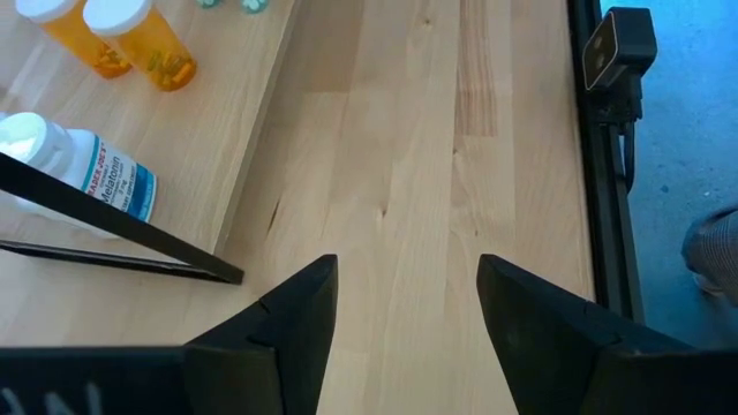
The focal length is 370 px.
- Assume the white cap at <123, 19> stays where it is. Does the gripper need to move right to align with it? Write 1 for yes and 0 for no.
- 0
- To bring the white cap at <123, 19> over to the white bottle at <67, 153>, does the robot need to move it down or up in the image?
- down
- Assuming the white bottle does not move, does the gripper need to slide leftward to line up with it? Write 1 for yes and 0 for no.
- 1
